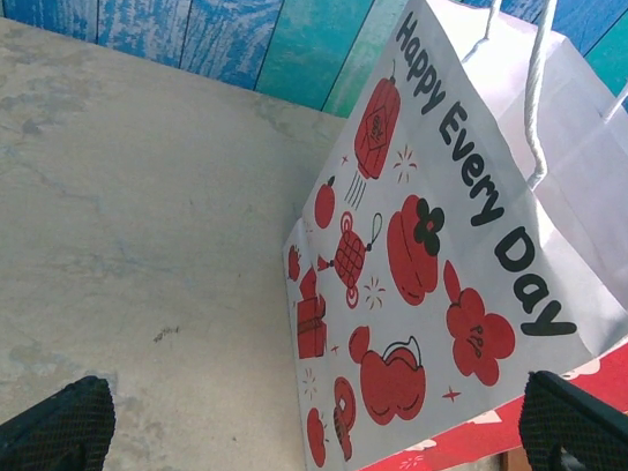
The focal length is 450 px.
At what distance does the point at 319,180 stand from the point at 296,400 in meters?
0.176

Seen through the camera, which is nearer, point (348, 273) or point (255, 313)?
point (348, 273)

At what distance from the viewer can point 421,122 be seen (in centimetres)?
23.1

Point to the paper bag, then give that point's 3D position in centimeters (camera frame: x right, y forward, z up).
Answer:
(439, 264), at (5.9, 21.3, -1.4)

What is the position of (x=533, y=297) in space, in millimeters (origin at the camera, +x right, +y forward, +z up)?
(80, 162, -22)

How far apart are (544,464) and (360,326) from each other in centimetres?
19.7

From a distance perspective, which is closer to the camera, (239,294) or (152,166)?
(239,294)

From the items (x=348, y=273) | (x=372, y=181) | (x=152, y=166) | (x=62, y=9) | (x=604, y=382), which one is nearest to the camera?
(x=604, y=382)

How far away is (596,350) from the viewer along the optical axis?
0.144 metres

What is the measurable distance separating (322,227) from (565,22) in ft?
1.412

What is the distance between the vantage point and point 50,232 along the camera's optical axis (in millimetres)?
362

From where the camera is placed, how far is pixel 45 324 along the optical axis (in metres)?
0.321

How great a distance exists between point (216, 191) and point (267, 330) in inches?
6.06

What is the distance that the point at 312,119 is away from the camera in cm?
57.9

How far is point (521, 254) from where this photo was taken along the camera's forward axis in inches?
6.57

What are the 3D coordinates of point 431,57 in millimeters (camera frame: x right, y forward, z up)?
(59, 227, 90)

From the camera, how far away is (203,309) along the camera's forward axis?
37.5 cm

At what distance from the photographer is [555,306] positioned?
154mm
